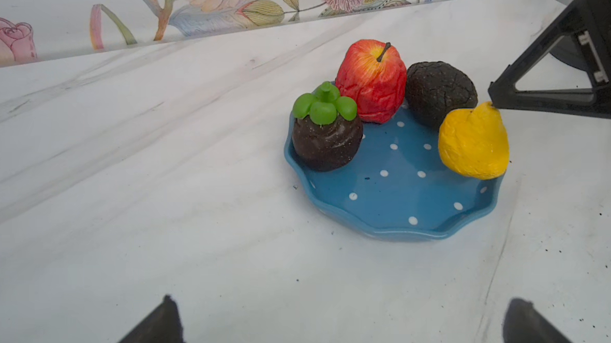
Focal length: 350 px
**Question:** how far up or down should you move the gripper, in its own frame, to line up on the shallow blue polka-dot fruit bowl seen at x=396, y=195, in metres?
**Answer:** Down by 0.090 metres

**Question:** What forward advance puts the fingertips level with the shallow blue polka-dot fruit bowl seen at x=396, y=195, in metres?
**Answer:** Around 0.167 metres

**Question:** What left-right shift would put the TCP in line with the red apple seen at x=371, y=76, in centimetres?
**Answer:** Right by 2.3 centimetres

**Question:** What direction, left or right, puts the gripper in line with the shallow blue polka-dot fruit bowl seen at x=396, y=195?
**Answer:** Right

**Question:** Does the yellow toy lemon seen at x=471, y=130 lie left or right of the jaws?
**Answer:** Right

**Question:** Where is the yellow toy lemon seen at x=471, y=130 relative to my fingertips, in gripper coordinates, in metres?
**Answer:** Right by 0.098 metres, down by 0.037 metres, forward by 0.174 metres

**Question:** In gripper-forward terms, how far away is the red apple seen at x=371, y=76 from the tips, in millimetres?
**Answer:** Around 223 millimetres

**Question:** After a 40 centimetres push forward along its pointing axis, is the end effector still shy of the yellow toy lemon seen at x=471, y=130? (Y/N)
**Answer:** N

